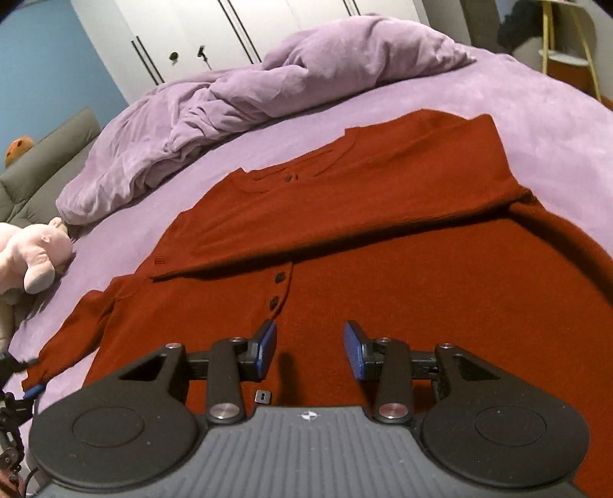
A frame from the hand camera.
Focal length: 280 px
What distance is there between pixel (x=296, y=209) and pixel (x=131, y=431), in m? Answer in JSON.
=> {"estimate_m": 0.269}
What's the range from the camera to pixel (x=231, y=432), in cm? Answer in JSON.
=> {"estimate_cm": 4.9}
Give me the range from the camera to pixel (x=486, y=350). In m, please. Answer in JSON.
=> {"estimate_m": 0.121}
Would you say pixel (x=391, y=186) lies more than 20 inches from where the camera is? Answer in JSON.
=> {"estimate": false}
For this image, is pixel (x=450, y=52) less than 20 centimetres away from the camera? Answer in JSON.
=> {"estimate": false}
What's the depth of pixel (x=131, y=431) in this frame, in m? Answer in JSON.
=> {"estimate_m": 0.042}
